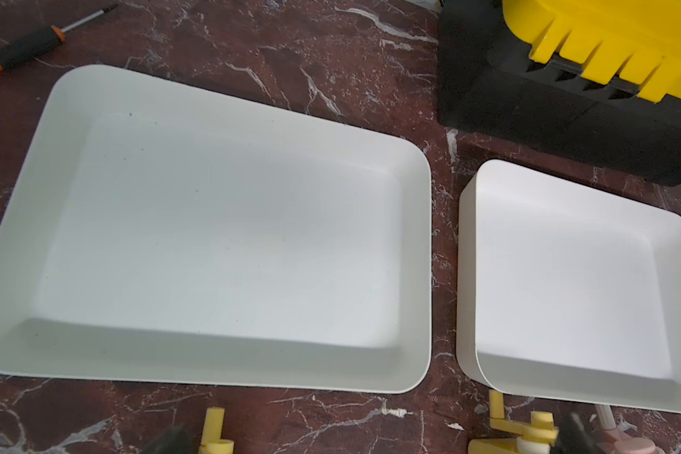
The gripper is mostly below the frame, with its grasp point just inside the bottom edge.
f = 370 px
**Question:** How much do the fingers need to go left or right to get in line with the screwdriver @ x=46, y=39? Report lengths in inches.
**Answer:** Left by 9.4 in.

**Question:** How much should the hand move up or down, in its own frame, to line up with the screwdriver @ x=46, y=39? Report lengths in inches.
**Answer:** Up by 3.2 in.

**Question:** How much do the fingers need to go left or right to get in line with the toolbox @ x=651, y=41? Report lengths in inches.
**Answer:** Right by 7.7 in.

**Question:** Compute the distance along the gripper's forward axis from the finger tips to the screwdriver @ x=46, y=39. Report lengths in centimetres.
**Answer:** 24.5 cm.

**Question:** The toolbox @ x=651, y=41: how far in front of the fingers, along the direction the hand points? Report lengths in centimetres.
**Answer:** 22.3 cm.

